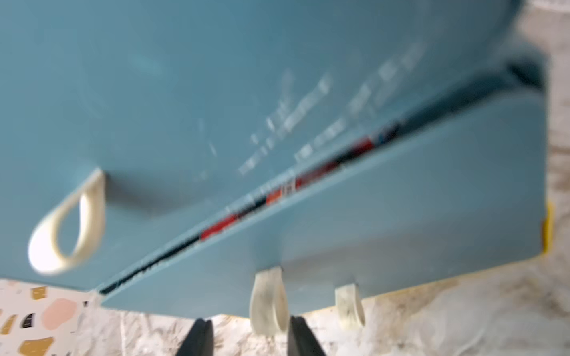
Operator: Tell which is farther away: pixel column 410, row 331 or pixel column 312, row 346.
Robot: Pixel column 410, row 331.
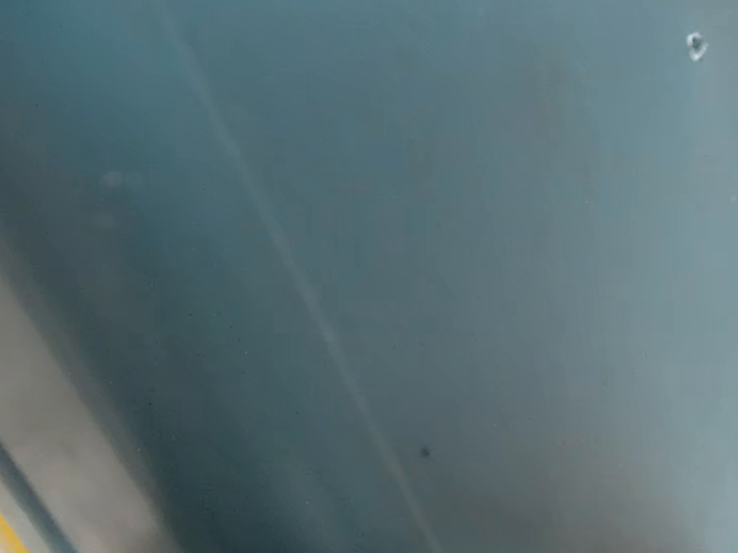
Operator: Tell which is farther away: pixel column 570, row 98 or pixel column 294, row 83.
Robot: Pixel column 570, row 98.
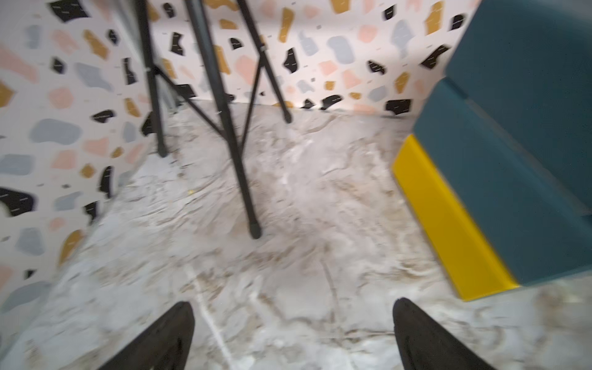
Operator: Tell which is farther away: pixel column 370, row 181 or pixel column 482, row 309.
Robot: Pixel column 370, row 181.
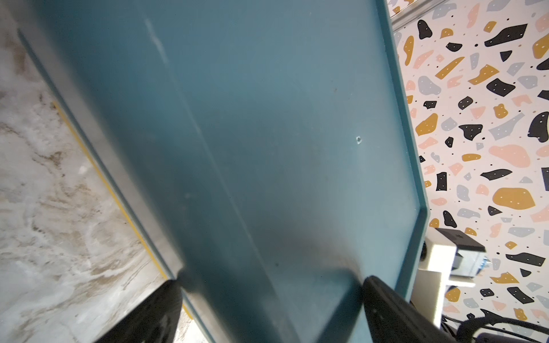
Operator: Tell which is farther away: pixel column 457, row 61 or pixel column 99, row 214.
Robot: Pixel column 457, row 61.
